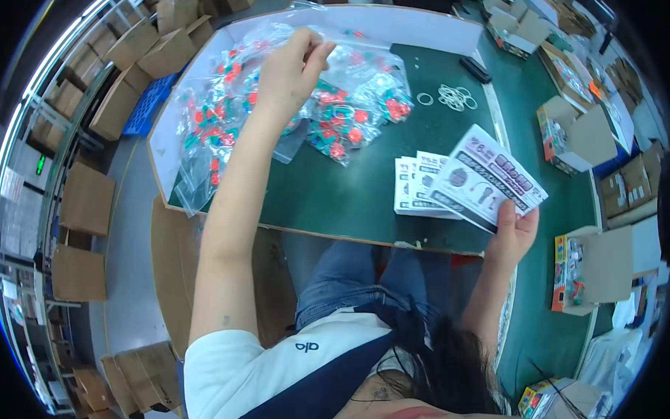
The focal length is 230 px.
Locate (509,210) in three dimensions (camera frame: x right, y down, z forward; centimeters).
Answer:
(19.7, 0.1, 20.0)

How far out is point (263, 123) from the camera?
0.227 m

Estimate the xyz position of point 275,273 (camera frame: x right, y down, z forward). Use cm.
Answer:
(-25.4, 27.1, 91.5)

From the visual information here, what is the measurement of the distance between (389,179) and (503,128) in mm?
336

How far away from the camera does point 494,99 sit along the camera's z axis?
1.429 ft

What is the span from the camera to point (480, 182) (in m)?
0.200

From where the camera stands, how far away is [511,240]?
203 millimetres

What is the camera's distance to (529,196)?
179 mm

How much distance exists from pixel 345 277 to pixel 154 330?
161.6 centimetres

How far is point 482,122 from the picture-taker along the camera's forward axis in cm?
42.4

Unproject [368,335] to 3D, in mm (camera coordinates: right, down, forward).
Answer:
(42, 153, 241)

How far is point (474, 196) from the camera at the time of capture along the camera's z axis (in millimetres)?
210

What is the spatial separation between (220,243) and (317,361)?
17.1 cm

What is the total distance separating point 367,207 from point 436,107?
28.9 cm

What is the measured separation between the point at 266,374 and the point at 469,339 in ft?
0.956

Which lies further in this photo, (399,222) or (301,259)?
(301,259)

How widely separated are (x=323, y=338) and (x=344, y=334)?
0.088 feet

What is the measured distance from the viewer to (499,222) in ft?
0.690

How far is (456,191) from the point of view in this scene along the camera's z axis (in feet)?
0.696
